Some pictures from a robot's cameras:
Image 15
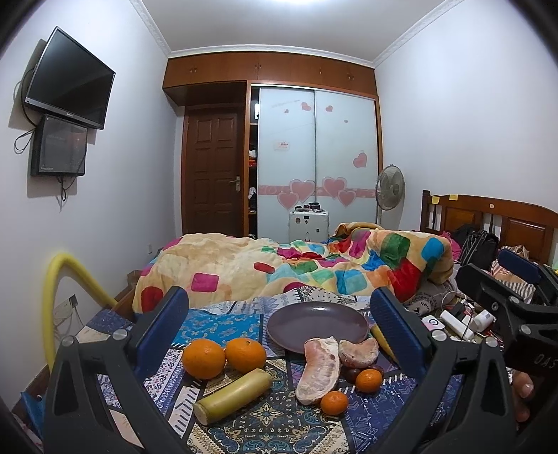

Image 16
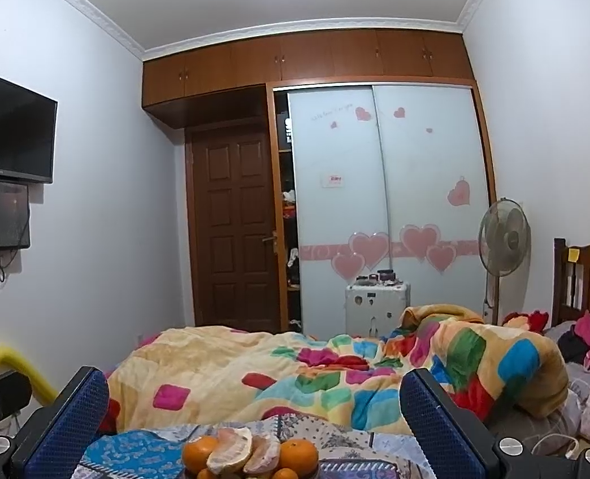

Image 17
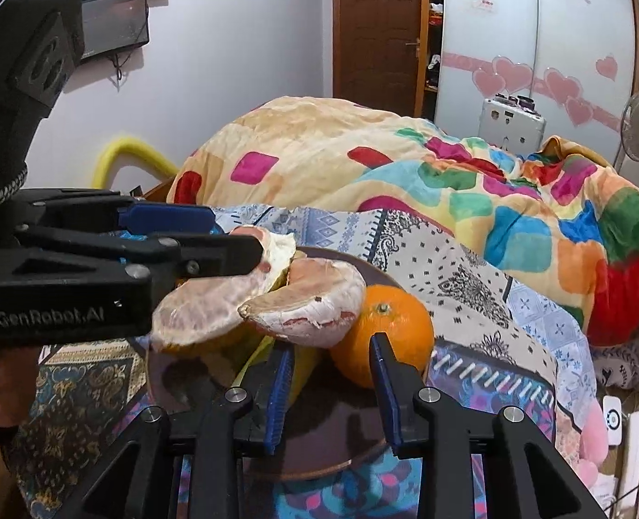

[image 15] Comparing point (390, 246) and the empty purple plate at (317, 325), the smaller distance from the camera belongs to the empty purple plate at (317, 325).
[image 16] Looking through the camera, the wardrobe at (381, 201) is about 229.2 cm away.
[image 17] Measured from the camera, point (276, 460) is 11.9 cm away.
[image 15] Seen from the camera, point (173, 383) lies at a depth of 23.0 cm.
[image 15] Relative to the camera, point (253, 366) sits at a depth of 26.8 cm.
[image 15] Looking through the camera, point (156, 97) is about 178.7 cm away.
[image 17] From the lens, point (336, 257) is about 24.7 cm away.
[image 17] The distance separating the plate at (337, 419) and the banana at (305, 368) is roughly 3.6 cm.
